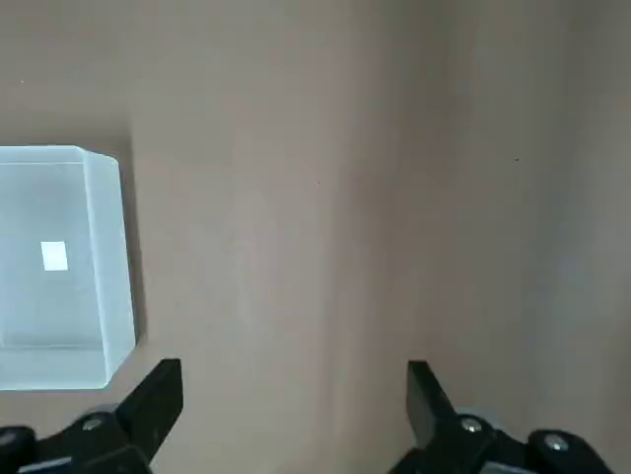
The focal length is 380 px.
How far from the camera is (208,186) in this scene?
0.57 metres

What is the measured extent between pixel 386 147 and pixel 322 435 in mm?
475

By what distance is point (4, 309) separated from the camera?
0.59m

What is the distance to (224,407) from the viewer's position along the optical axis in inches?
24.55

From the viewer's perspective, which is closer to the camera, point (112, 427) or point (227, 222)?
point (112, 427)

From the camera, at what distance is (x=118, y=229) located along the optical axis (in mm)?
559

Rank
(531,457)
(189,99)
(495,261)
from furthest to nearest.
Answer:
(495,261), (189,99), (531,457)

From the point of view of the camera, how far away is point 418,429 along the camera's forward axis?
120 millimetres

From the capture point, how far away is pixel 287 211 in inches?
22.75

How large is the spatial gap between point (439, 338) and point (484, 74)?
0.40 meters

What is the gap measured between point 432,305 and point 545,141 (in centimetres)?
29.9

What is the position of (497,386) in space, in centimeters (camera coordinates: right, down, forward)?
(29.6, 23.6, 62.4)

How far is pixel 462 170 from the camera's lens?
22.51 inches

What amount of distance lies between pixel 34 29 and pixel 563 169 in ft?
2.61

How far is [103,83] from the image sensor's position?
0.55 meters

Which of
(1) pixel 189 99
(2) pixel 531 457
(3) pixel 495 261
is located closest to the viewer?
(2) pixel 531 457

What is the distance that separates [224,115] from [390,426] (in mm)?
558

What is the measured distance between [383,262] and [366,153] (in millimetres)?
166

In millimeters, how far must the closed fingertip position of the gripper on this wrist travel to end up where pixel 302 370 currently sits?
485

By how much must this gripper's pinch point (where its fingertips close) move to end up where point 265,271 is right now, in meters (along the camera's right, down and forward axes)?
(-0.071, -0.007, 0.435)

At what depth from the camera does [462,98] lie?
0.56 metres

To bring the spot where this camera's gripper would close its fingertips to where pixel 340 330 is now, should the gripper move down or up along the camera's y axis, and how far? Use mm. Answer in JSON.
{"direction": "down", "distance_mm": 88}

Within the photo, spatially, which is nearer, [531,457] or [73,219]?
[531,457]

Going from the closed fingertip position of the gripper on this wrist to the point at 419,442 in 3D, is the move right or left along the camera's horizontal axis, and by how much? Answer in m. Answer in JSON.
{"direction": "right", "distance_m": 0.042}

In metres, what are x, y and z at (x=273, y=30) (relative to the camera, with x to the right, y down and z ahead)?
(-0.062, -0.301, 0.539)

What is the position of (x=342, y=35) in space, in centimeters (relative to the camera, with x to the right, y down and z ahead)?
(3.6, -29.5, 54.1)

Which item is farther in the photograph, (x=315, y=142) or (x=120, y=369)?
(x=120, y=369)
